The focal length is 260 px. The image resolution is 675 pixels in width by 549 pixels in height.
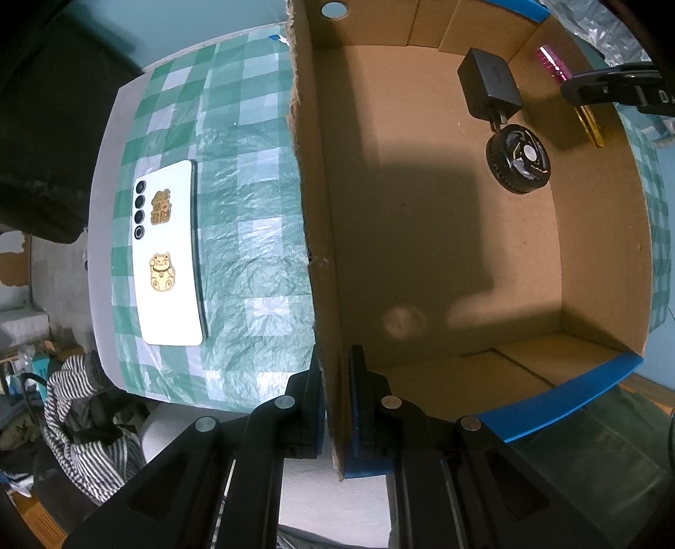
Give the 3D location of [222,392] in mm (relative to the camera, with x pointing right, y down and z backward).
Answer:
(-100, 95, -198)

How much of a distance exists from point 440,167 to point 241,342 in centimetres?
21.2

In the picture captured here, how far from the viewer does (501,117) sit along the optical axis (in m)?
0.158

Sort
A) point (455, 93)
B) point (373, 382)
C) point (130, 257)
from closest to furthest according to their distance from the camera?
point (373, 382)
point (455, 93)
point (130, 257)

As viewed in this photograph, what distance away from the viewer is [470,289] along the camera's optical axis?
185mm

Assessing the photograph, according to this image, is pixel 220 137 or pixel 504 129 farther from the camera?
pixel 220 137

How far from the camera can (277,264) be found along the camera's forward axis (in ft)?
0.624

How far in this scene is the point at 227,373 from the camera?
0.646 feet

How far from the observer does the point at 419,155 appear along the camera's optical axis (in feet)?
0.585

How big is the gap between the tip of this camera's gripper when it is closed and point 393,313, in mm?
73

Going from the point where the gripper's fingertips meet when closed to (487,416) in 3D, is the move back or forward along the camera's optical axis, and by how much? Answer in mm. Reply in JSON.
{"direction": "back", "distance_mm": 35}

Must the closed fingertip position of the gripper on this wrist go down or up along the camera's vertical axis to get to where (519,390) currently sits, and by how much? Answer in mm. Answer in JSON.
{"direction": "down", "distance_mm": 29}

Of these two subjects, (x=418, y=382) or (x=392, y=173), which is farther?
(x=392, y=173)

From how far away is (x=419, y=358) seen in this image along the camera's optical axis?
0.190 m

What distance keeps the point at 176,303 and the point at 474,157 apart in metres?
0.281

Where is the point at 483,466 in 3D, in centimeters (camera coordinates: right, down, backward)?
(4.0, 4.9, -4.8)

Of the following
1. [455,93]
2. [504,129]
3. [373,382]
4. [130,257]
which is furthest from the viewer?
[130,257]

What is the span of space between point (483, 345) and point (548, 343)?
0.069 metres

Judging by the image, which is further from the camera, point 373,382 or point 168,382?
point 168,382

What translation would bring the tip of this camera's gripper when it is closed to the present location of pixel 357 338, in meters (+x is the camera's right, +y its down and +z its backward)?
(0.017, 0.005, -0.059)

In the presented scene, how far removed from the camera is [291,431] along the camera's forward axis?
0.071m

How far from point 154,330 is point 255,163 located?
172mm

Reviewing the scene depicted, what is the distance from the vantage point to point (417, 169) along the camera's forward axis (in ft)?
0.589

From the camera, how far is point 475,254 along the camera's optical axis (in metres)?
0.183

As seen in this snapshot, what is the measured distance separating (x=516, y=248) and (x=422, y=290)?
0.319 ft

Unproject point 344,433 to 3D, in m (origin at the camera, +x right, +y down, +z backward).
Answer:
(0.004, 0.062, -0.095)

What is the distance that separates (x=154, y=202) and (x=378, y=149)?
0.199 metres
